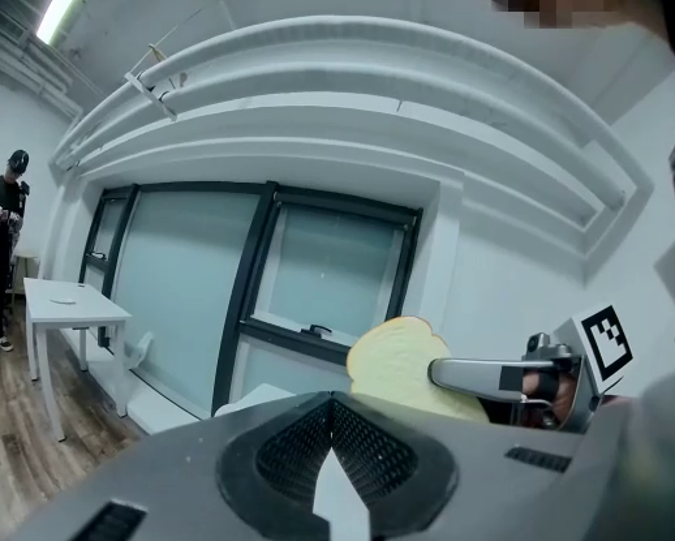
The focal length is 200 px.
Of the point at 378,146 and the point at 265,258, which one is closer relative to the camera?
the point at 378,146

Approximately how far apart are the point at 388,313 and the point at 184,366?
1470 mm

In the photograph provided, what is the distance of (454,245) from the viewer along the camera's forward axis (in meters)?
0.742

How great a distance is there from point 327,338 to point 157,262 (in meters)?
1.498

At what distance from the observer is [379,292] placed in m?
1.067

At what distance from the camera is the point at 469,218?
31.48 inches

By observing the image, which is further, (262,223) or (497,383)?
(262,223)

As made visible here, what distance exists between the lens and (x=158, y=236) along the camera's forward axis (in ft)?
4.248

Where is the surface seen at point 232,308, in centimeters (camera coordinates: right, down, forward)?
(-60.1, 20.8, 102.3)

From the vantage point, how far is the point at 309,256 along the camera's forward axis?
3.719ft

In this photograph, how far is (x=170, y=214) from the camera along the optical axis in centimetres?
132.0

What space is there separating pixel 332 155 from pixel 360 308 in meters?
0.783

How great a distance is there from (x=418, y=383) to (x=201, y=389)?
1567 millimetres

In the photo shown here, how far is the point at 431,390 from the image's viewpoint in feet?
0.501

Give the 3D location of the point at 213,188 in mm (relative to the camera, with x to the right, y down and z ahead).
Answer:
(-903, -628, 1264)

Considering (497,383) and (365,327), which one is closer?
(497,383)

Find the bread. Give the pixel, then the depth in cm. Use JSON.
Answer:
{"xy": [394, 356], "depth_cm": 17.0}

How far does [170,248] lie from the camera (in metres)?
1.261
